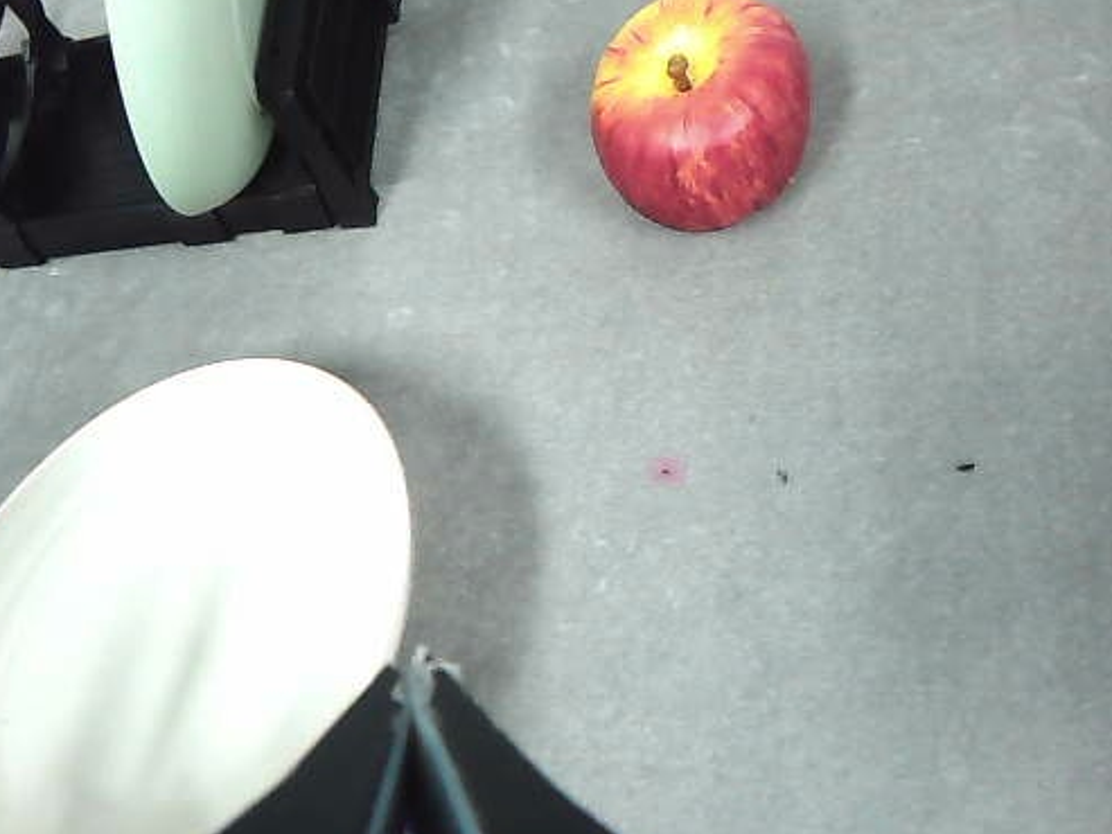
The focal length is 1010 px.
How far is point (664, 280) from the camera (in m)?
0.371
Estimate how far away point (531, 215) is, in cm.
40.0
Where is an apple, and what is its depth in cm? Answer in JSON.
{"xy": [700, 104], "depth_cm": 31.9}
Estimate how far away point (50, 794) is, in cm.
36.3
